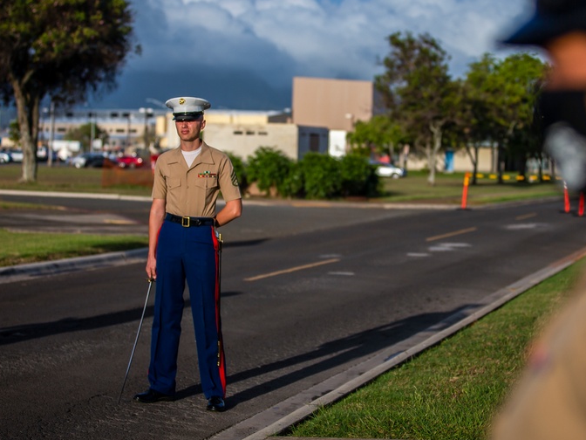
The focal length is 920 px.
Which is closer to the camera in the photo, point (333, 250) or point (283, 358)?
point (283, 358)

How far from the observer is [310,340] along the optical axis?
9994mm

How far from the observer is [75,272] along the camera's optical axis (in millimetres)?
15126

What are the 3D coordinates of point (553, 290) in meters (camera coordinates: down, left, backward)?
(0.99, -3.68, -12.92)

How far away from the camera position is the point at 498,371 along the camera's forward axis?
25.9ft

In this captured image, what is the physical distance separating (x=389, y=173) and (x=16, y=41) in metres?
40.8

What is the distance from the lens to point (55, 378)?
7902mm

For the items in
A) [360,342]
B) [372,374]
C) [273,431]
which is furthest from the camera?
[360,342]

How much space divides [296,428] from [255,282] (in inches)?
307

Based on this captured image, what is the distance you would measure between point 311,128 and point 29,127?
19.7m

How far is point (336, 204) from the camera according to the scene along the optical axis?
35.7 metres

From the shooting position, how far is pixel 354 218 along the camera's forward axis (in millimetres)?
28775

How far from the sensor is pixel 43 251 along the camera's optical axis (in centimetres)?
1615

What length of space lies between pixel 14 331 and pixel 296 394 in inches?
143

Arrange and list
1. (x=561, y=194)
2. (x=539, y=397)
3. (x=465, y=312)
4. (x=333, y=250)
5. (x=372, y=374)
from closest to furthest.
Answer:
(x=539, y=397) → (x=561, y=194) → (x=372, y=374) → (x=465, y=312) → (x=333, y=250)

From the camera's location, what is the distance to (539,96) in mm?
1694

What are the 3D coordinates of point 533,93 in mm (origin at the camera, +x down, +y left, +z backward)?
(-299, -571, -2162)

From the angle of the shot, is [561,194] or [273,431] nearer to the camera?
[561,194]

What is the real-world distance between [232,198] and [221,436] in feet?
6.01

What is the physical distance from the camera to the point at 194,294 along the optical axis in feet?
22.9

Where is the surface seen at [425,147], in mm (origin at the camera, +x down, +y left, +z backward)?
(-4477, -8181, -56278)

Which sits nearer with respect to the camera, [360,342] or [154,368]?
[154,368]

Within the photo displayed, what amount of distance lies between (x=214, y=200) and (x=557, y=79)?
19.2ft
